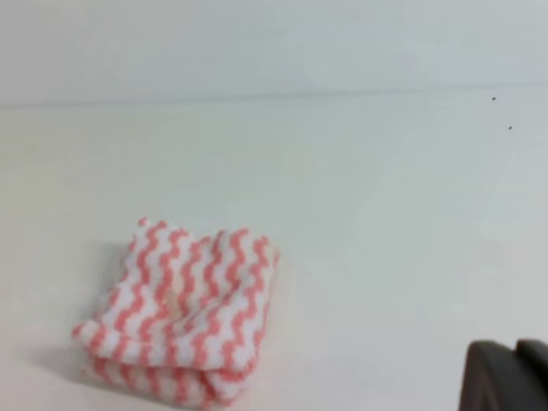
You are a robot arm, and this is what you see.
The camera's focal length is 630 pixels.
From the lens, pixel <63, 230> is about 43.5 cm away.
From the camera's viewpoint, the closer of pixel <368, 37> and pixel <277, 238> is pixel <277, 238>.
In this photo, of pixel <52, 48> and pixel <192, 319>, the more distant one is pixel <52, 48>.
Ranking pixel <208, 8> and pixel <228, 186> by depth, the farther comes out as pixel <208, 8>.
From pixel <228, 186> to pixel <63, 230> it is 12.6 cm.
